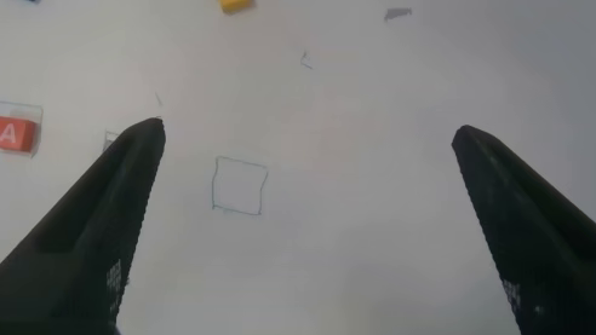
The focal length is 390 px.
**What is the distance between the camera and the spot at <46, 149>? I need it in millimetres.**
Close to 364 mm.

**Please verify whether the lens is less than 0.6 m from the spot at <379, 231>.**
Yes.

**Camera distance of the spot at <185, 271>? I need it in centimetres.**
36.7 cm or so.

